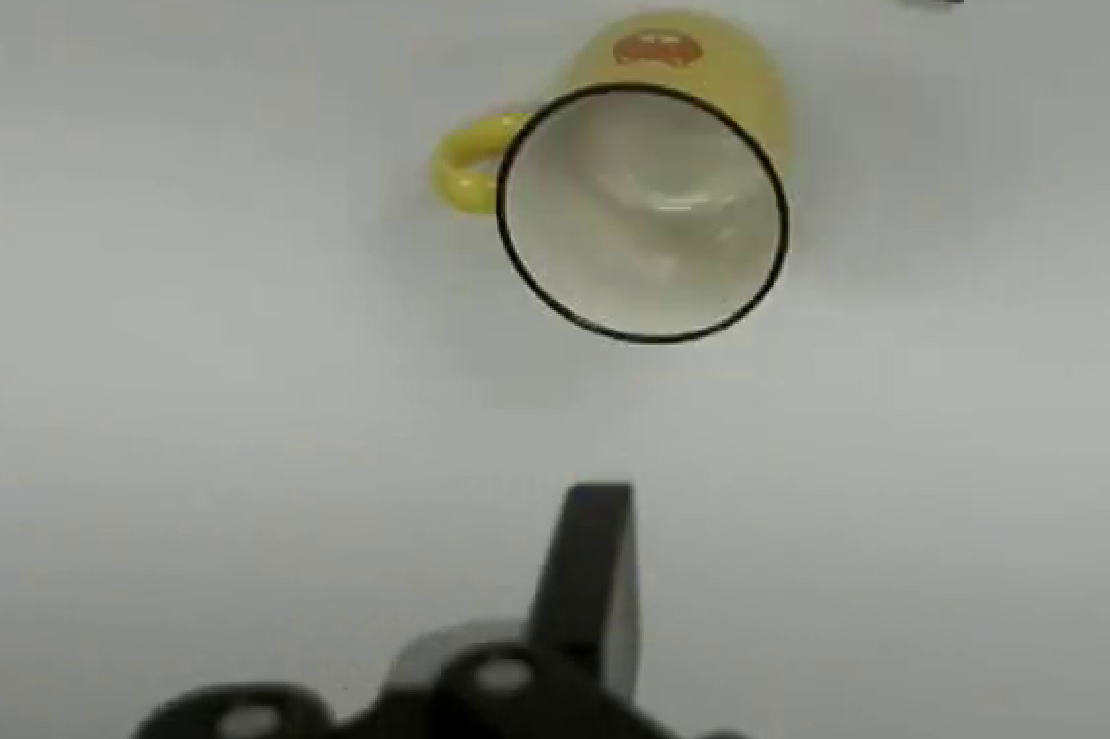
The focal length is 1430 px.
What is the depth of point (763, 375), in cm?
60.4
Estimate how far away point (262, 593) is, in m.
0.706
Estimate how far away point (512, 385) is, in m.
0.618
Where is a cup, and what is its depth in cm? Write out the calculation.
Pixel: (627, 174)
Edges: (521, 276), (786, 97)
Size in pixels = √((786 − 521)² + (276 − 97)²) = 320 px
Real size ≈ 11.2 cm
Depth = focal length × real size / size in pixels = 1430 × 11.2 / 320 = 50.0 cm
